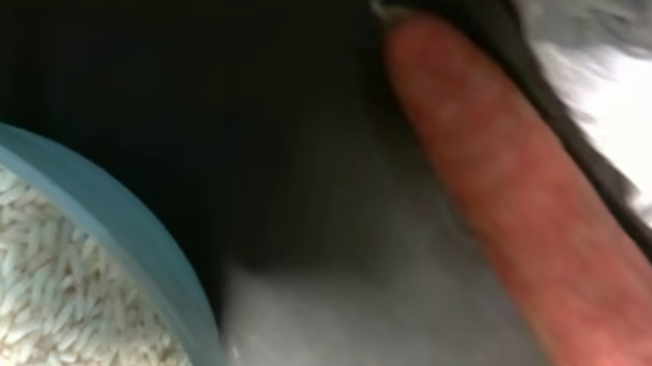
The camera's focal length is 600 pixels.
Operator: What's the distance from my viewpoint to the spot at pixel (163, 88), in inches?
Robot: 4.3in.
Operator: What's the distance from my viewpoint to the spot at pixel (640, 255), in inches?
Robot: 4.4in.
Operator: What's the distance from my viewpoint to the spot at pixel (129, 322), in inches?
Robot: 3.9in.
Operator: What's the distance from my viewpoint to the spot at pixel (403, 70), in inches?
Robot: 4.1in.
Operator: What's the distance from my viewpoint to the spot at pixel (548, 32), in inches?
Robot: 3.9in.
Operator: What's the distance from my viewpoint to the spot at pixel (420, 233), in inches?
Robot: 4.9in.
